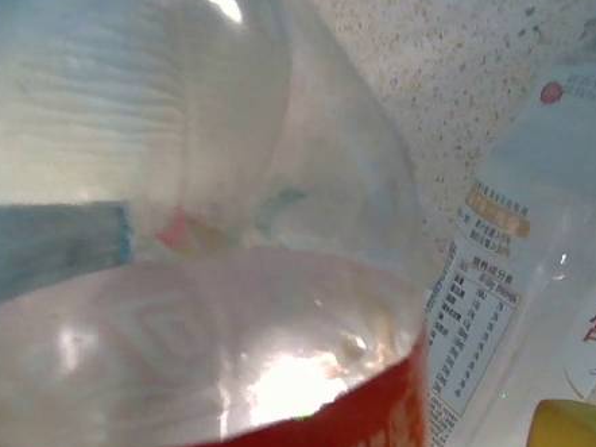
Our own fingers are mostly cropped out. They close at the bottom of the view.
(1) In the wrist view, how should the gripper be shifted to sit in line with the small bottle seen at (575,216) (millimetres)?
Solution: 85 to the right, 10 up
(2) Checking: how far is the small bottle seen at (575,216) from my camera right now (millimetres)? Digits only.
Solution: 150
